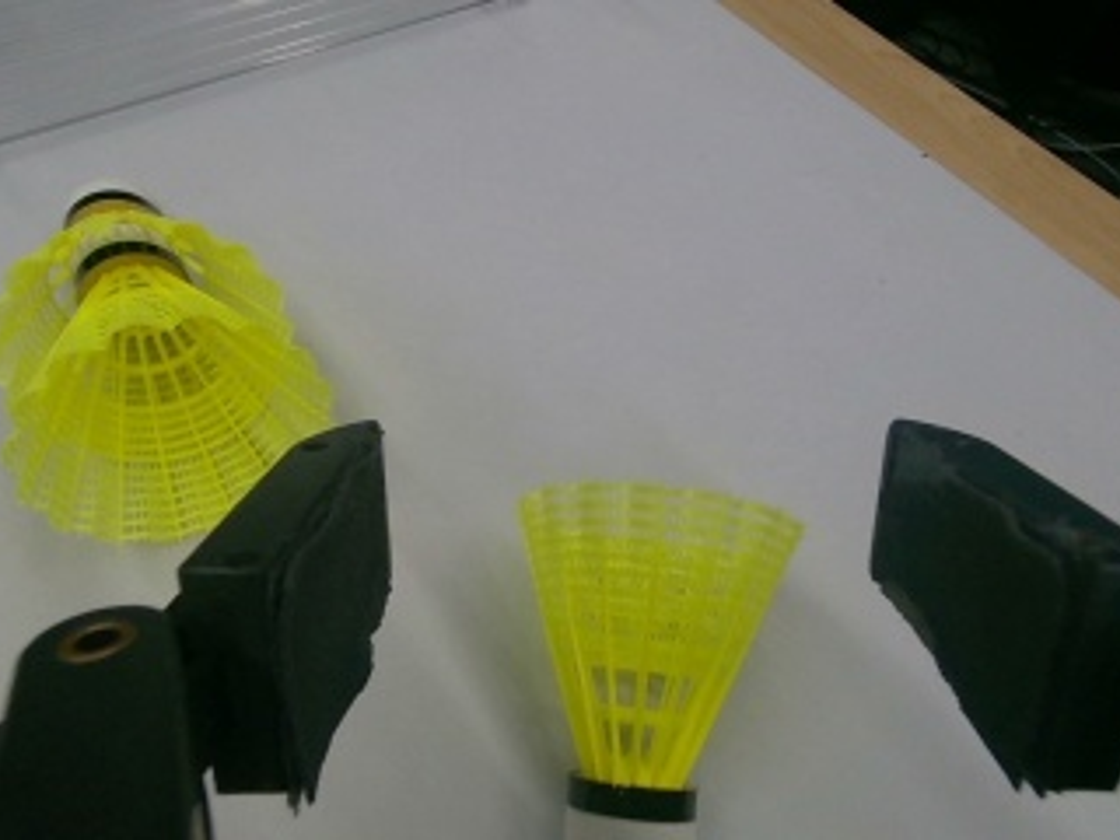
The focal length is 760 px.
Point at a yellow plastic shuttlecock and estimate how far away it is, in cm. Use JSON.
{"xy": [166, 390], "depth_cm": 19.5}
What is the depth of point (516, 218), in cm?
26.3
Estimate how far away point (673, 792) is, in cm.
14.5
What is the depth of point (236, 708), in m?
0.066
